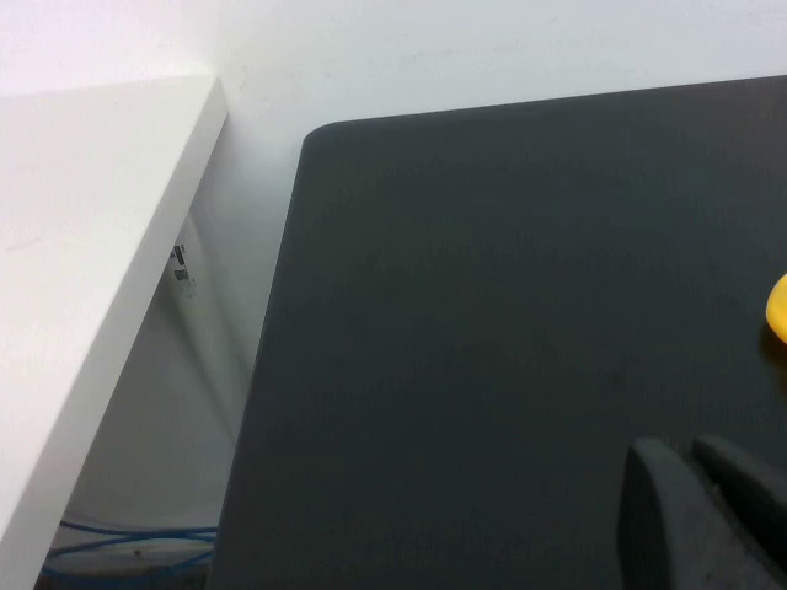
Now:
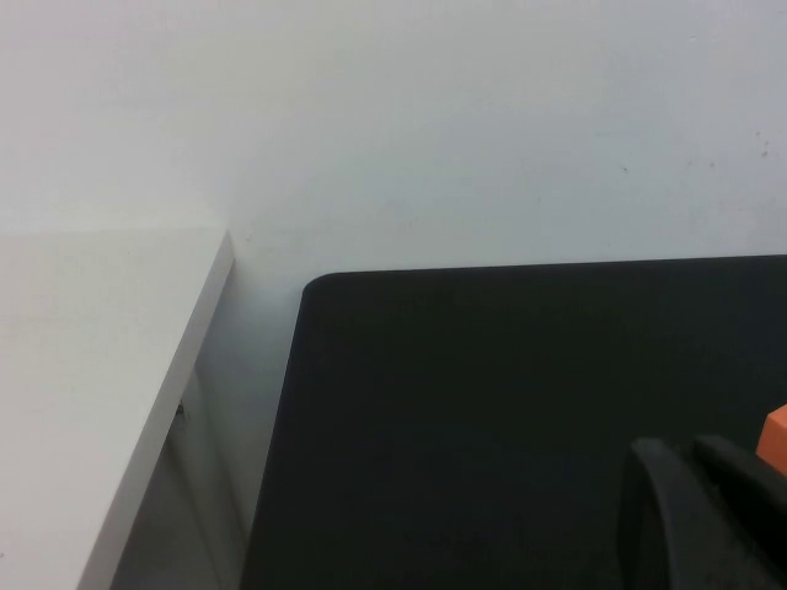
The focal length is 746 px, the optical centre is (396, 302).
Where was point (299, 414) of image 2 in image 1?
[300, 250]
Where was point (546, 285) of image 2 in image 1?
[562, 124]
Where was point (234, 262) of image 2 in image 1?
[227, 115]
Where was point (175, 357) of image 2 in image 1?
[166, 194]
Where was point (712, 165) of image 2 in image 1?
out of view
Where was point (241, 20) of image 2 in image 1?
out of view
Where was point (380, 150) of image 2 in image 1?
out of view
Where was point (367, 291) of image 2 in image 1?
[369, 138]
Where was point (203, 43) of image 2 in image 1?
out of view
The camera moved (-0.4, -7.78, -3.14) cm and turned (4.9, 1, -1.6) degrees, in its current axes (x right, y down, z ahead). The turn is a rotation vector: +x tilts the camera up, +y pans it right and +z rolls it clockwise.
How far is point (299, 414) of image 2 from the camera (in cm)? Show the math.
Match in image 1: (300, 250)
Lens distortion: small
With the camera's turn undone = (300, 250) rotated by (-4.9, -1, 1.6) degrees = (288, 311)
Parallax in y = 311 - 414 = -103 px
Pixels from centre = 311 - 302 = 9 px
Depth = (focal length * move down - pixels from centre * move ahead) / parallax = (746 * (-7.78) - 9 * (-3.14)) / (-103) = (-5803.88 - (-28.26)) / (-103) = -5775.62 / (-103) = 56.1 cm
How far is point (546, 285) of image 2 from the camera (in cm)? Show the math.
Match in image 1: (562, 124)
Lens distortion: small
With the camera's turn undone = (562, 124) rotated by (-4.9, -1, 1.6) degrees = (550, 195)
Parallax in y = 195 - 285 = -90 px
Pixels from centre = 195 - 302 = -107 px
Depth = (focal length * move down - pixels from centre * move ahead) / parallax = (746 * (-7.78) - (-107) * (-3.14)) / (-90) = (-5803.88 - 335.98) / (-90) = -6139.86 / (-90) = 68.2 cm
